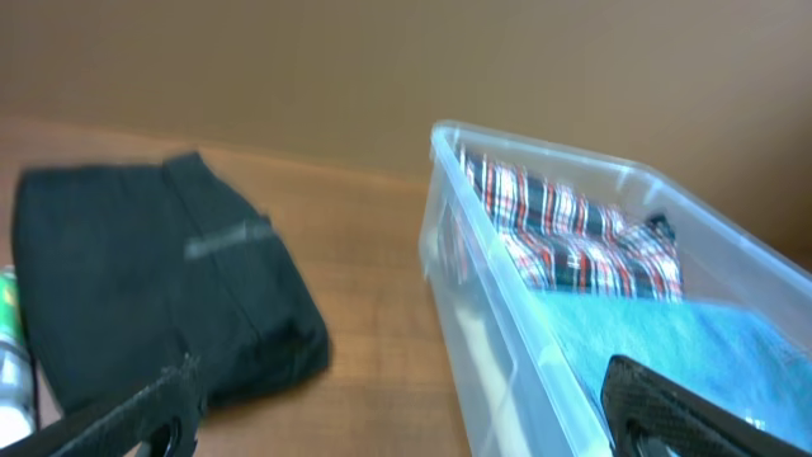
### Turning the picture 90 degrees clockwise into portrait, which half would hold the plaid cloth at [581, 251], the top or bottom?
Bottom.

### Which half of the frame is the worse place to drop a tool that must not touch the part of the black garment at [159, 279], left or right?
Left.

